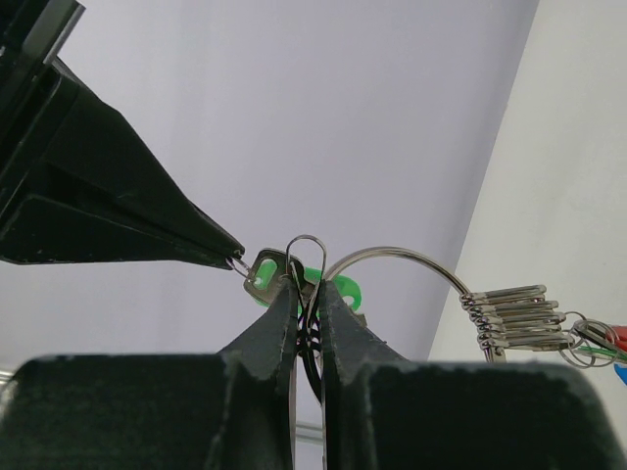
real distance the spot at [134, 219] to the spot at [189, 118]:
63 cm
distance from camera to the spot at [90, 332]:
84 cm
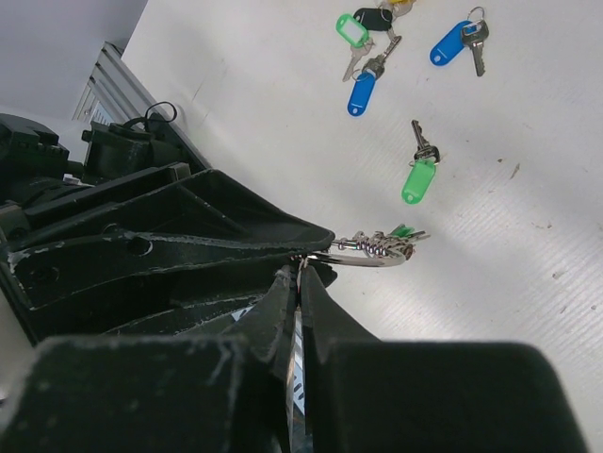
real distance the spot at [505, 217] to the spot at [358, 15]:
27 cm
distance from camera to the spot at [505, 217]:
34 cm
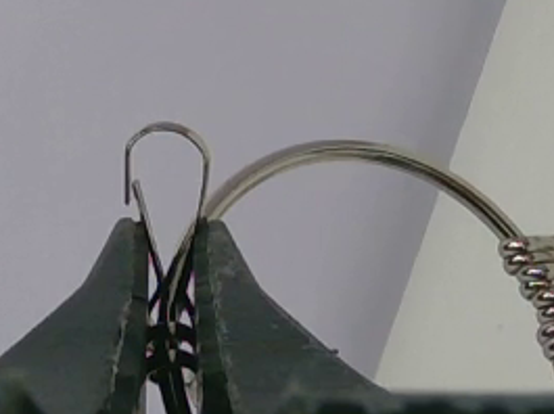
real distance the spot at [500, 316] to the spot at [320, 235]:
23 cm
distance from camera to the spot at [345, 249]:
80 cm
